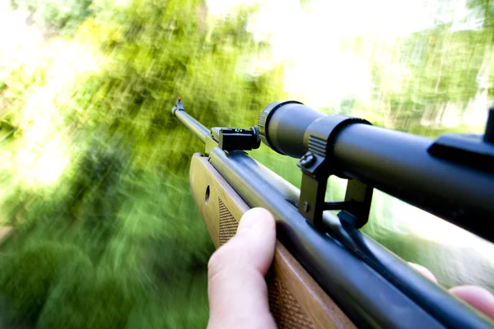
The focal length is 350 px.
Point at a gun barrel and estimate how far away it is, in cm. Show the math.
Pixel: (190, 122)
Edges: (174, 106), (207, 137)
Size in pixels = sqrt((207 - 174)^2 + (137 - 106)^2) = 45 px
Actual size ≈ 7.0 cm
Distance from the camera = focal length * actual size / size in pixels = 350 * 7.0 / 45 = 54.4 cm
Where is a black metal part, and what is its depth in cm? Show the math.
Pixel: (325, 168)
Edges: (312, 110), (342, 219)
Size in pixels = sqrt((342 - 312)^2 + (219 - 110)^2) = 113 px
Actual size ≈ 6.4 cm
Distance from the camera = focal length * actual size / size in pixels = 350 * 6.4 / 113 = 19.8 cm
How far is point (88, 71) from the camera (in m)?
0.707
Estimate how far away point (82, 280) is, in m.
0.495
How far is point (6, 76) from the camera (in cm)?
68.0
